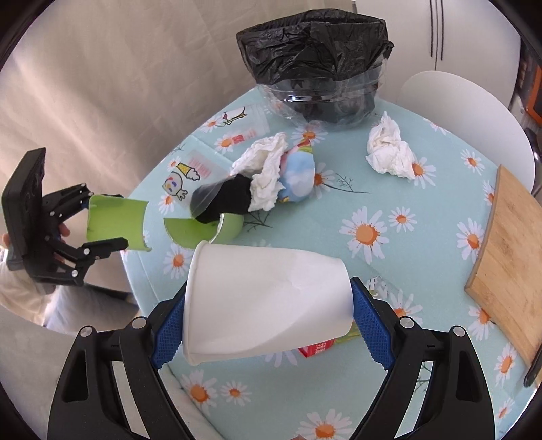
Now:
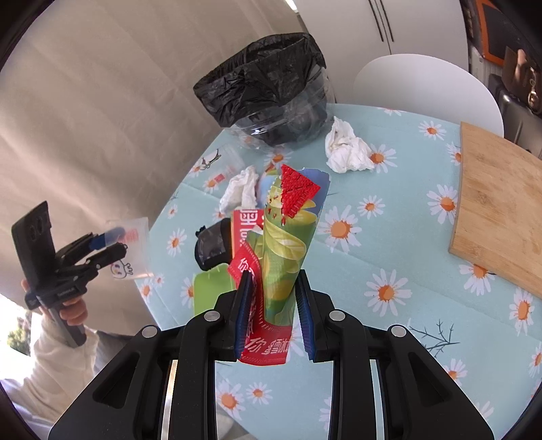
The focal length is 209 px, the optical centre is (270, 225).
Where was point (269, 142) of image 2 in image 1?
[305, 114]
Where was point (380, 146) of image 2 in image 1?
[421, 158]
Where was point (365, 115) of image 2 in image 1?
[410, 121]
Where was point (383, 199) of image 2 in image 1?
[415, 215]
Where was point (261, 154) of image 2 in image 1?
[290, 126]
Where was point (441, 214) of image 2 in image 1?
[465, 250]
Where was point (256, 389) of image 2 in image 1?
[234, 388]
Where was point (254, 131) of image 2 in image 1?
[291, 98]
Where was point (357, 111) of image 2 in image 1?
[403, 115]
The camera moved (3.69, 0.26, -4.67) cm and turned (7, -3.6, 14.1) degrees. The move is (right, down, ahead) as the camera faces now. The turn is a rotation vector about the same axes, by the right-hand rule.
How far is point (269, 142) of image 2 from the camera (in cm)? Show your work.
Match in image 1: (305, 114)
Lens distortion: too large to triangulate
Depth by eye: about 35.0 cm
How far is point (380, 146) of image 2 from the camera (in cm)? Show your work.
Match in image 1: (421, 158)
Lens distortion: too large to triangulate
Depth by eye: about 29.3 cm
